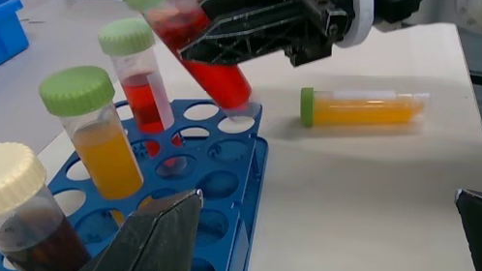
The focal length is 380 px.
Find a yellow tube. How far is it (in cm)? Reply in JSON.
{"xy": [361, 108], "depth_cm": 34.4}
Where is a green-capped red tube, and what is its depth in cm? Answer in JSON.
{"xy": [135, 77], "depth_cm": 25.6}
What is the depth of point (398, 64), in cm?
44.7
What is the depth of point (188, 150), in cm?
26.6
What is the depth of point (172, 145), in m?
0.271
